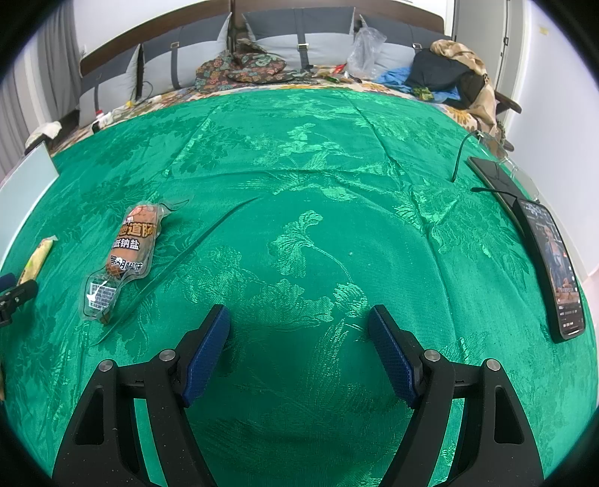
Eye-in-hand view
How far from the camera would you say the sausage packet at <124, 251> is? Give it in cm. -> It's about 12.5 centimetres away.
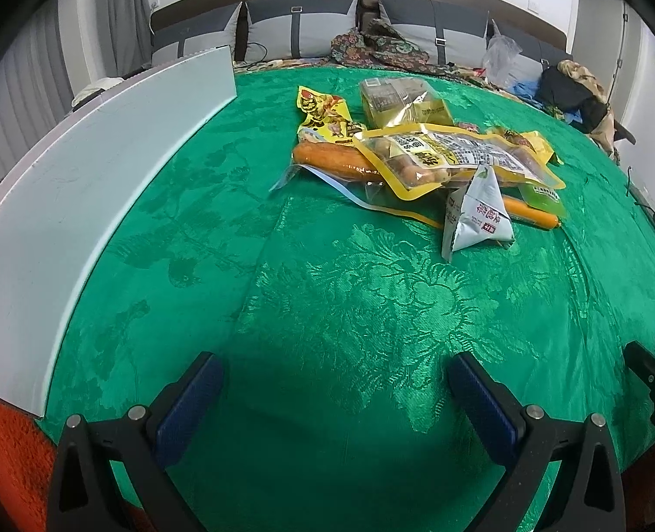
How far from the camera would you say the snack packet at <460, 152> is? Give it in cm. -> It's about 15.4 centimetres away.
